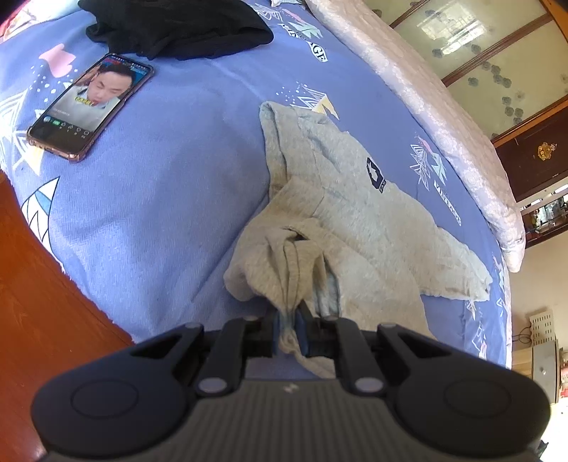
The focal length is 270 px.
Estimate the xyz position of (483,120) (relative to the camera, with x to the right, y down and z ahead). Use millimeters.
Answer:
(1711, -1080, 1661)

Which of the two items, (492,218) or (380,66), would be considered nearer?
(380,66)

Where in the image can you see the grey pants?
[341, 213]

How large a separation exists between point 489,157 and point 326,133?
1312mm

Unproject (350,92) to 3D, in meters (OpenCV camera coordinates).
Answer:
(0.146, -0.361, 0.546)

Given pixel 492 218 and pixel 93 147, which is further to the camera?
pixel 492 218

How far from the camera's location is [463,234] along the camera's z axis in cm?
68.1

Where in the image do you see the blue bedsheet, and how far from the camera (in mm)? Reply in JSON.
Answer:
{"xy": [160, 220], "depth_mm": 213}

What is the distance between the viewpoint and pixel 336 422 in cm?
4.7

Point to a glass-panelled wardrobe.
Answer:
[479, 53]

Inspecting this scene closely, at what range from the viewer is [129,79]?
9.04 inches

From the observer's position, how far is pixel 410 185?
1.764 ft

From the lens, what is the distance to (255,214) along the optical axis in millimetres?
272

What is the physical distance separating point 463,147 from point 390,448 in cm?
110.2

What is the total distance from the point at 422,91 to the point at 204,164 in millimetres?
989

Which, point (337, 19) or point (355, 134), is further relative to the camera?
point (337, 19)

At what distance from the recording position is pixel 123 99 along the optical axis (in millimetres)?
220

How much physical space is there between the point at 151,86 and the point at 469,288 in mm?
756

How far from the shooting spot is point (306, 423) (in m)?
0.047

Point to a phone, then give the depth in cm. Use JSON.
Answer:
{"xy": [91, 105], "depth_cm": 19.6}

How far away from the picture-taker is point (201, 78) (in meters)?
0.295
